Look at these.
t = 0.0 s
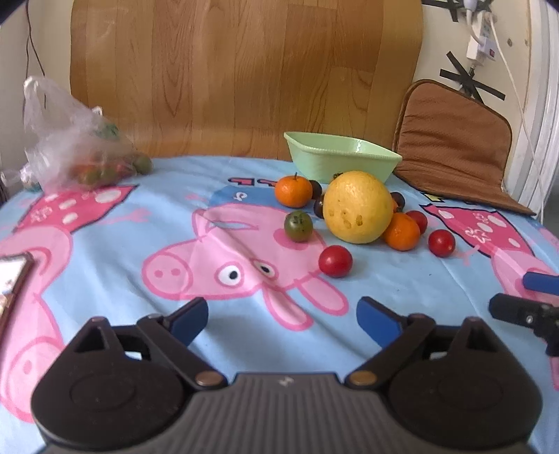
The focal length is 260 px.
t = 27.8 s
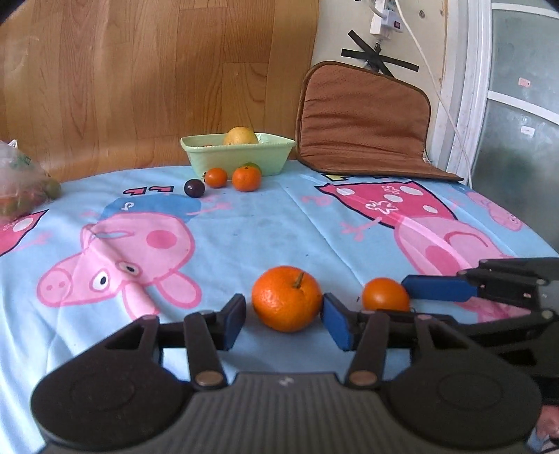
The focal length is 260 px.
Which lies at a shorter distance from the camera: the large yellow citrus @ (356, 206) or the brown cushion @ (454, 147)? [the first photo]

The large yellow citrus.

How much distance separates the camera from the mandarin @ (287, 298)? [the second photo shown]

0.139 m.

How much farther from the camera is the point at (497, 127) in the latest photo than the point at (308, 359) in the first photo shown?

0.295 m.

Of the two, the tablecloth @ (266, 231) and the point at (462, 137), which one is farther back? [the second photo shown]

The point at (462, 137).

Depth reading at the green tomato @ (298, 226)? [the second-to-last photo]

0.223 m.

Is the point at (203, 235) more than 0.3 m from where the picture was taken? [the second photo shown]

No.

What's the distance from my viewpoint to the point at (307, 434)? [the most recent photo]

0.040 m.

